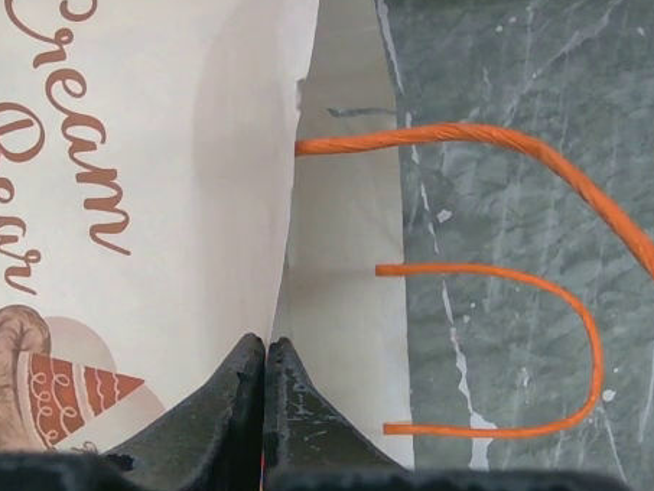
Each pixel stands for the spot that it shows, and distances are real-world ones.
I'd like to know the distance between point column 149, row 446 and point column 404, row 316.

28.0 centimetres

Figure out whether point column 594, row 387 or point column 233, row 420 is nearer the camera.

point column 233, row 420

Please estimate how far point column 586, row 126 lies from point column 637, row 126.

3.3 centimetres

Please identify which of point column 637, row 126 and point column 149, row 446 is nearest the camera.

point column 149, row 446

Is the gap between the camera and point column 404, row 316 smaller than 51 centimetres? Yes or no?

yes

distance camera point column 586, row 126

38.9 centimetres

Report the depth value at point column 238, row 441.

9.0 centimetres

